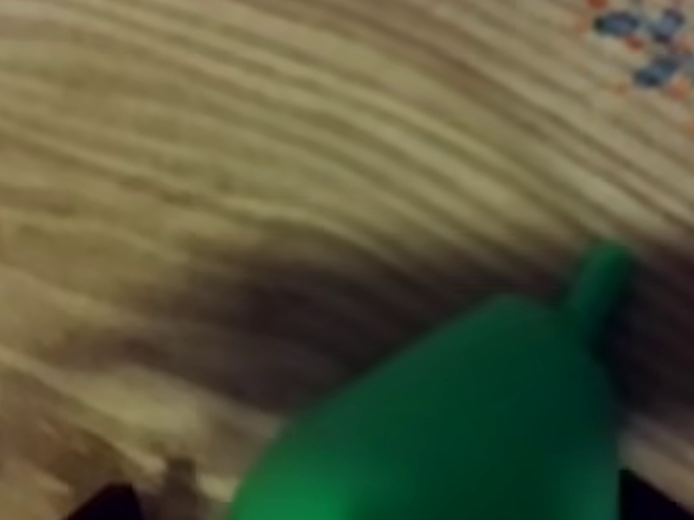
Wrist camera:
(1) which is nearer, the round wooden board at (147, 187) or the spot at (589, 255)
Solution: the spot at (589, 255)
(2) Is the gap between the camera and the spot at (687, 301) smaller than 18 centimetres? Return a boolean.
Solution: true
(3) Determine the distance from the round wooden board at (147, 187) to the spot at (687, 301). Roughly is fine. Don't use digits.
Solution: twelve centimetres
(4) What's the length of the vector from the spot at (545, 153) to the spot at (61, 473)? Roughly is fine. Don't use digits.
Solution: fourteen centimetres
